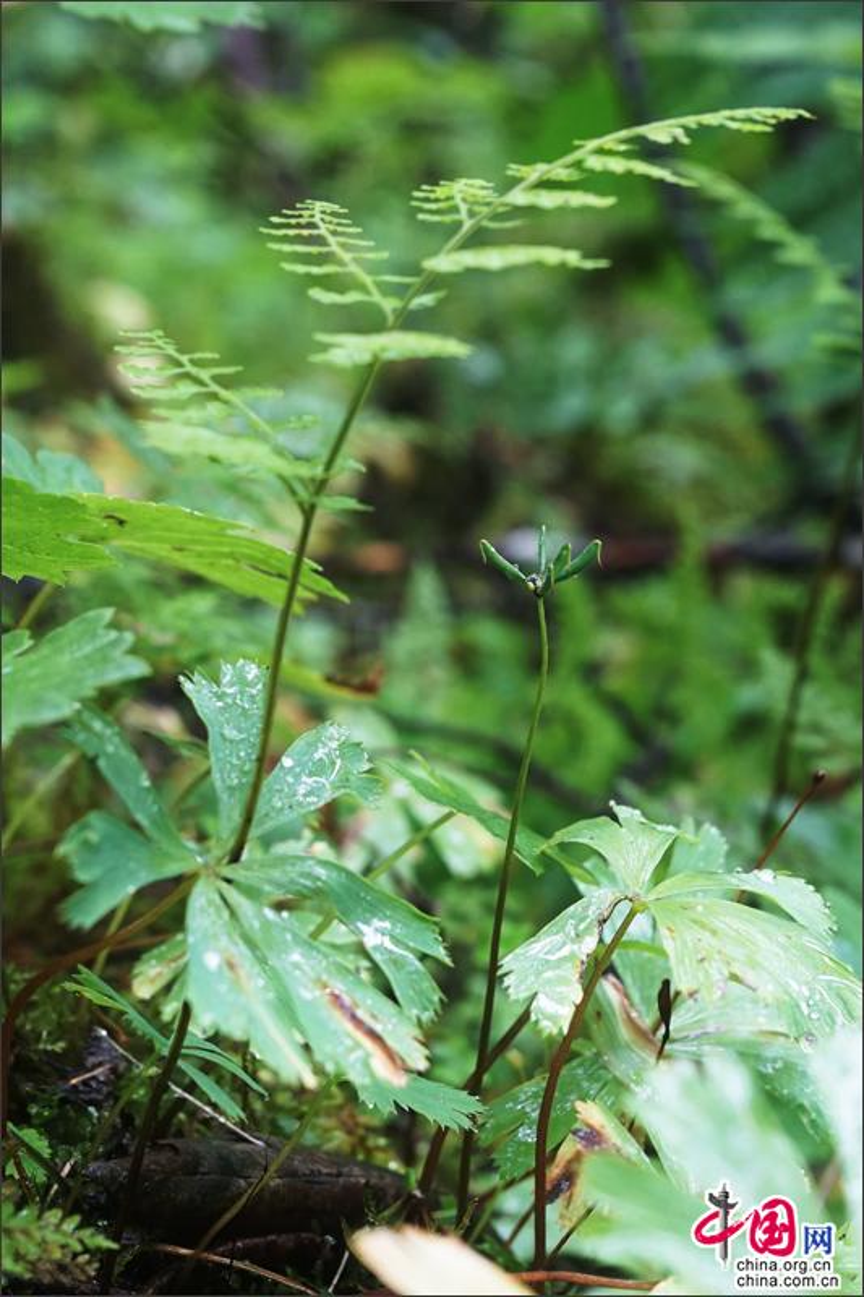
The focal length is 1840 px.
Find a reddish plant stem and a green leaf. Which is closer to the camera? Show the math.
Reddish plant stem: pixel (553, 1088), depth ≈ 38.6 cm
Green leaf: pixel (203, 548), depth ≈ 43.2 cm
Comparison: 38.6 < 43.2
Closer: reddish plant stem
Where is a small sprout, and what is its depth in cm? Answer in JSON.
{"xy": [543, 566], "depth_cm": 38.9}
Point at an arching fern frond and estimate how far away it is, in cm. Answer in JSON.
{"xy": [561, 192], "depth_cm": 37.3}
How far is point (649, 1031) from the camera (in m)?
0.43
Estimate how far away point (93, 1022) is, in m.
0.48
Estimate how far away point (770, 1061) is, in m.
0.42
